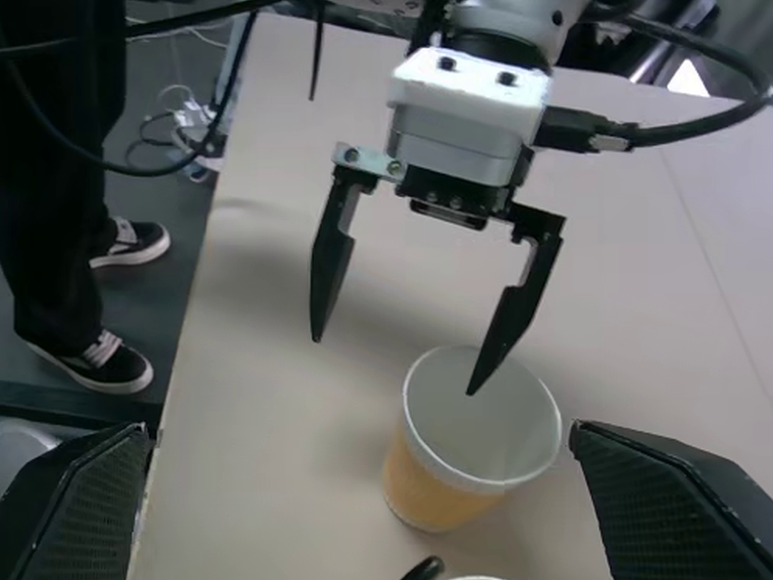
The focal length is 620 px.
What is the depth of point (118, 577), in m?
0.086
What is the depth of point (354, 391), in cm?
36.7
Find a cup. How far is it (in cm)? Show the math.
Position in the image: (458, 483)
Endpoints: (398, 427), (549, 463)
Apparent span = sqrt((549 - 398)^2 + (463 - 427)^2) = 155 px
Real span ≈ 6.6 cm
Distance from the camera = focal length * real span / apparent span = 620 * 6.6 / 155 = 26.4 cm
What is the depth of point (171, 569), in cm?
29.6
